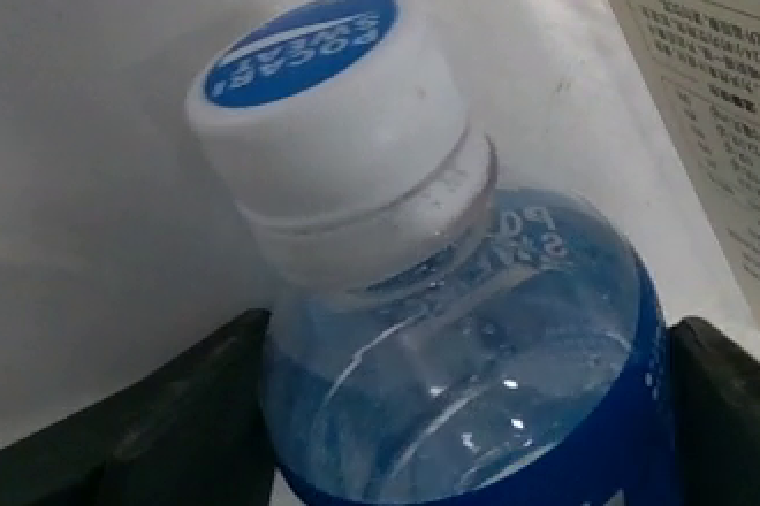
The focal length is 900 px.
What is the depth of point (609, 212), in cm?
18.1
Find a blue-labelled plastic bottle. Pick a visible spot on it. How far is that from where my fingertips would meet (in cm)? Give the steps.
Where the fingertips would meet: pixel (480, 336), depth ≈ 14.9 cm
Blue-labelled plastic bottle: pixel (470, 415), depth ≈ 11.2 cm
Forward = object depth - fingertip depth = 11.2 - 14.9 = -3.7 cm
Right of the fingertips ≈ 0.0 cm
Down from the fingertips ≈ 0.6 cm
Total distance = sqrt(forward^2 + right^2 + down^2) = sqrt((-3.7)^2 + 0.0^2 + 0.6^2) = 3.7 cm
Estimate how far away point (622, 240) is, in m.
0.136
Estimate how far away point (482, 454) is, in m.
0.110
